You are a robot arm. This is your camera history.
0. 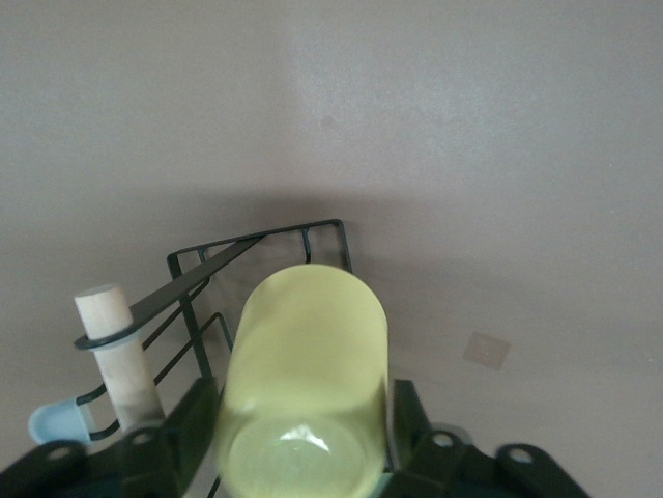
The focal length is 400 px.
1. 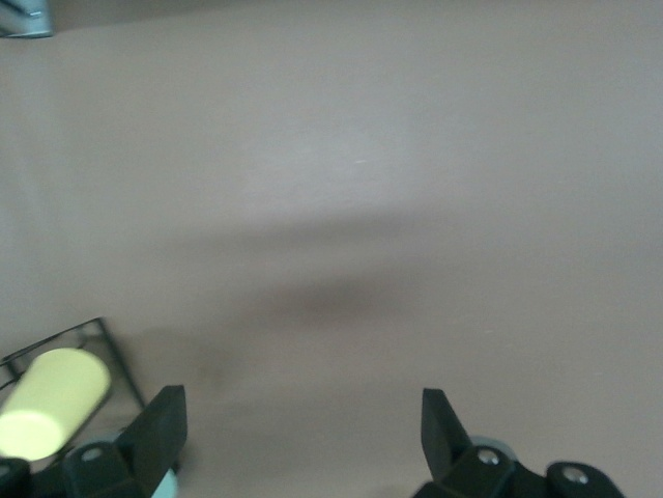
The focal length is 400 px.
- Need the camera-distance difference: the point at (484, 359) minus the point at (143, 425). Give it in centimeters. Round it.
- 38 centimetres
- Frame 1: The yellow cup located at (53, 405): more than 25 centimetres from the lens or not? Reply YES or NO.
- YES
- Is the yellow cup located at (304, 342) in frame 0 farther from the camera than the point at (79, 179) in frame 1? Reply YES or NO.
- NO
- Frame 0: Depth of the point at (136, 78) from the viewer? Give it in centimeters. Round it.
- 28 centimetres
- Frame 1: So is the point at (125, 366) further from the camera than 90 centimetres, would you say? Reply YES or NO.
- NO
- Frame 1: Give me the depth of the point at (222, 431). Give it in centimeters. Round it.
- 51 centimetres
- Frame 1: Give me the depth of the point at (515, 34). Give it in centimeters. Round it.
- 45 centimetres
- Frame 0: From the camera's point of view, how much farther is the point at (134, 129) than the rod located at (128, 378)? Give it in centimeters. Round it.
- 16 centimetres
